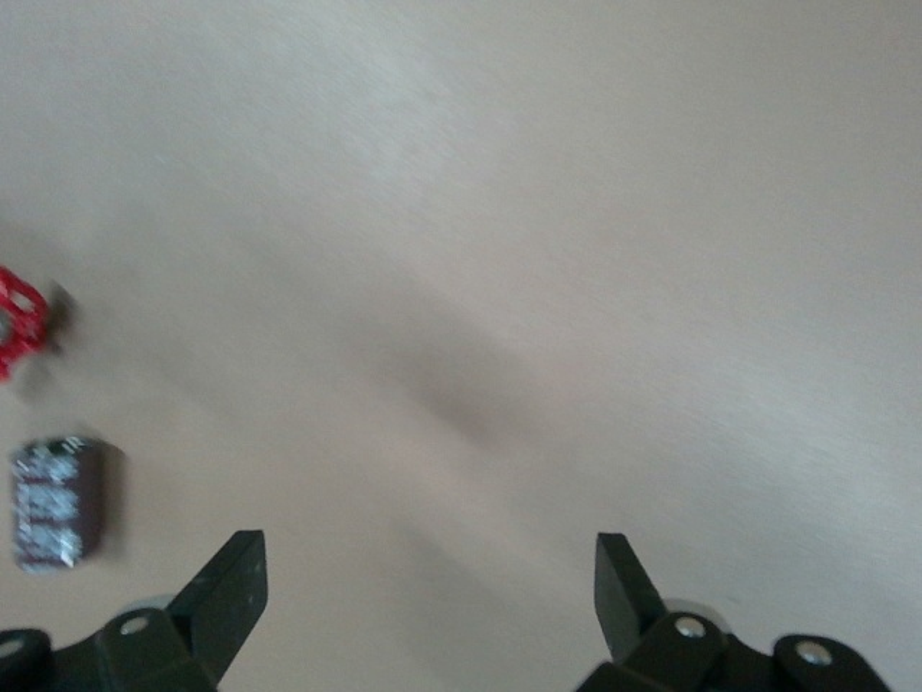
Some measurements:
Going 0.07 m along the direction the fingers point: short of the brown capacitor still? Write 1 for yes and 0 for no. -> 0
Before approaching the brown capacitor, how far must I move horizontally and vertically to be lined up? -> Left: 0.148 m, up: 0.001 m.
